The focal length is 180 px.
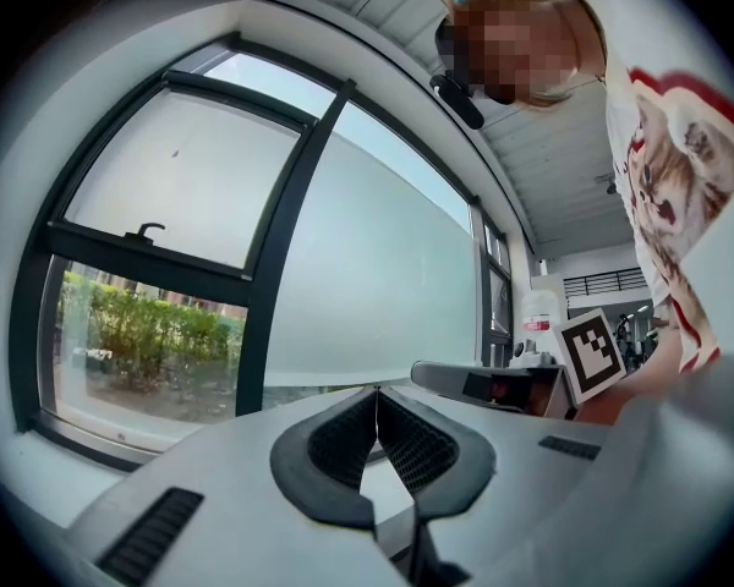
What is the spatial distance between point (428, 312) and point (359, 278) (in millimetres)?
513

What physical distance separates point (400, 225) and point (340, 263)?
1.554ft

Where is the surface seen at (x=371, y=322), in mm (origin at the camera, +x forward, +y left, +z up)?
(832, -19, -132)

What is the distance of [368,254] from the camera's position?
2.857 feet

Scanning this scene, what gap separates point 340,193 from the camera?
825 mm

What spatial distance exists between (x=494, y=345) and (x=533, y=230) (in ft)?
7.535

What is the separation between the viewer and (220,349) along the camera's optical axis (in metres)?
0.499

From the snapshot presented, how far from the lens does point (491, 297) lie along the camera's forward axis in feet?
4.828

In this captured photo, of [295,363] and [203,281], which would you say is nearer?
[203,281]

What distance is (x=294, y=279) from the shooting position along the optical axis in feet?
2.187

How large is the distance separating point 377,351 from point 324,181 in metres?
0.837

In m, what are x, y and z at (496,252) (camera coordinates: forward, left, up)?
(2.178, -1.768, 0.571)

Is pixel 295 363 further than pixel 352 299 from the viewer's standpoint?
No

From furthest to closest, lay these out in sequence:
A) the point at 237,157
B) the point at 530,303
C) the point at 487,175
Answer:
the point at 487,175 → the point at 530,303 → the point at 237,157

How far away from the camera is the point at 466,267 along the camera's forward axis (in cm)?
144.3

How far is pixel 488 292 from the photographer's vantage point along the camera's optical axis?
1484 mm

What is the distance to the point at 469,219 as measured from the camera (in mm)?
1712

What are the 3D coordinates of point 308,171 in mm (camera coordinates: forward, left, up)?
(643, 234, 485)

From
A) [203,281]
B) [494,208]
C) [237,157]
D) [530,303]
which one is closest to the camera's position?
[203,281]

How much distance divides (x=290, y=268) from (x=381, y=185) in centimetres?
72.8

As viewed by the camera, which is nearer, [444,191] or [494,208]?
[444,191]

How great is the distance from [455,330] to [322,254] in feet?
3.429

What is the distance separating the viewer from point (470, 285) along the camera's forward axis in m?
1.443
